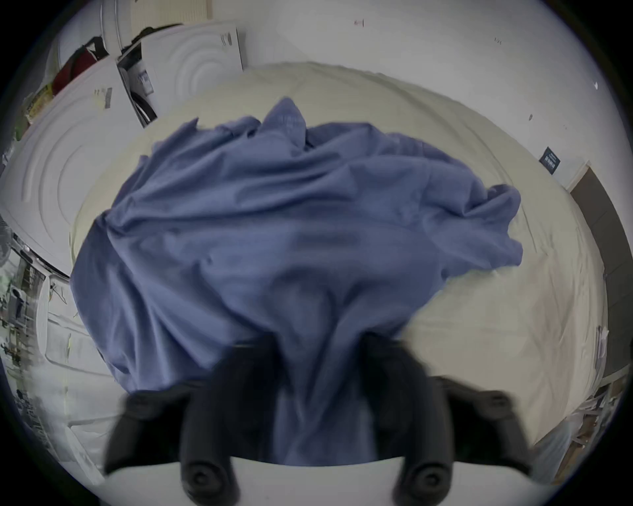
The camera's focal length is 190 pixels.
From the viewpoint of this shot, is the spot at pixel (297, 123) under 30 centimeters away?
yes
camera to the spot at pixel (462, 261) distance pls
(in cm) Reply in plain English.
Looking through the camera, the spot at pixel (462, 261) is about 16 centimeters away.
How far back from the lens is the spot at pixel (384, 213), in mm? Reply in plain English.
From the lens, the spot at pixel (384, 213) is about 176 millimeters away.
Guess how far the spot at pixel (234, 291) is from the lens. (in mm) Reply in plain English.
The spot at pixel (234, 291) has a depth from the camera of 143 millimeters.
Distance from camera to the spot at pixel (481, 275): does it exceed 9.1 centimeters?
yes
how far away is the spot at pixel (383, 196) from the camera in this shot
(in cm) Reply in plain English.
The spot at pixel (383, 196) has a depth from the camera of 17 centimeters.
